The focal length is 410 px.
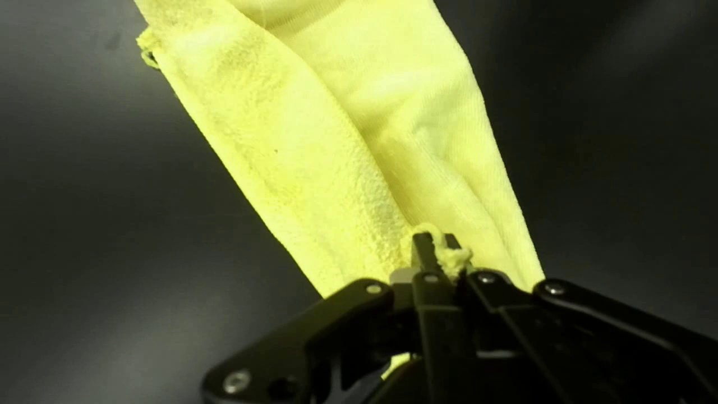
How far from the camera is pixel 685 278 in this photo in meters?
0.243

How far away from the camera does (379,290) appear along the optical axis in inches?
4.78

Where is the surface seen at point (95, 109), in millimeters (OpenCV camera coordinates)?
(-168, -60, 260)

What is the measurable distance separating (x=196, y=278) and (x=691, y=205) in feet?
0.983

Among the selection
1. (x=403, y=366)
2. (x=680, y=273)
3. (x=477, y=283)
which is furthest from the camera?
(x=680, y=273)

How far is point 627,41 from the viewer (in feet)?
0.788

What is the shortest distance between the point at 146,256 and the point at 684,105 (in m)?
0.336

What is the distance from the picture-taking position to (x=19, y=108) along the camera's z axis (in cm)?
26.6

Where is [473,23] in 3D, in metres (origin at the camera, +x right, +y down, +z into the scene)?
(0.068, -0.109, 0.249)

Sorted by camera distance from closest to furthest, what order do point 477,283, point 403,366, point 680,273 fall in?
point 403,366
point 477,283
point 680,273

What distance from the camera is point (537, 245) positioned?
0.251 meters

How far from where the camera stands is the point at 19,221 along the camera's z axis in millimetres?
269

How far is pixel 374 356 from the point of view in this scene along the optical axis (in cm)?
12.3

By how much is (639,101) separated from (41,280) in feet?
1.274

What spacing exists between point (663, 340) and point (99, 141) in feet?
0.974

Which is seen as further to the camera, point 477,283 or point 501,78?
point 501,78

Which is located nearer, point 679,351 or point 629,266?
point 679,351

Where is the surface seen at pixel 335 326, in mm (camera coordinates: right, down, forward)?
(-6, 31, 103)

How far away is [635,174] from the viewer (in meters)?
0.243

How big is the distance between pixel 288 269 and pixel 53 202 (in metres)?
0.160

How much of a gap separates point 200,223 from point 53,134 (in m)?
0.113

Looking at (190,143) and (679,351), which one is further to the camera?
(190,143)

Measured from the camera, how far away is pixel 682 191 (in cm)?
24.1
